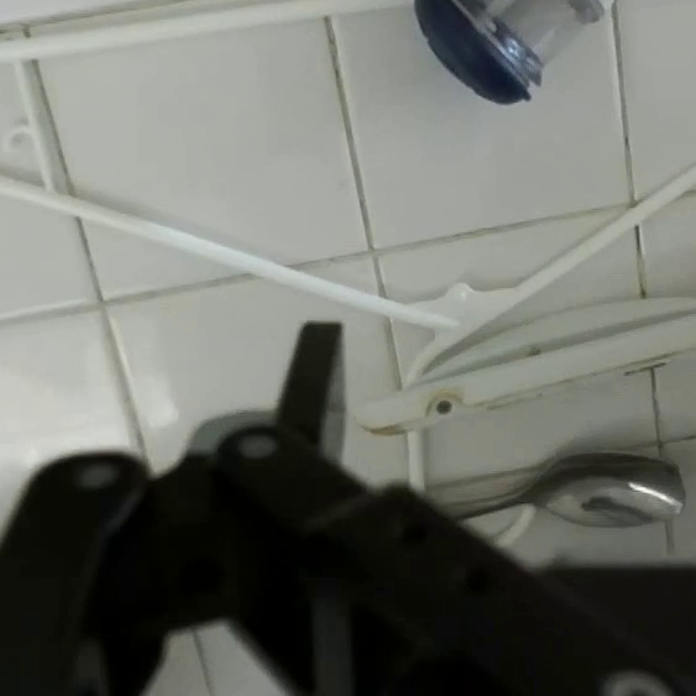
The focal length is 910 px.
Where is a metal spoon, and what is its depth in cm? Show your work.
Position in the image: (598, 487)
Opposite edges: (566, 456), (566, 519)
Apparent size = 519 - 456 = 63 px
Physical size ≈ 2.8 cm
Distance = focal length * physical size / apparent size = 910 * 2.8 / 63 = 40.4 cm
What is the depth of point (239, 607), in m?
0.12
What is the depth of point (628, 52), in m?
0.36
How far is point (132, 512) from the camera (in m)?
0.10
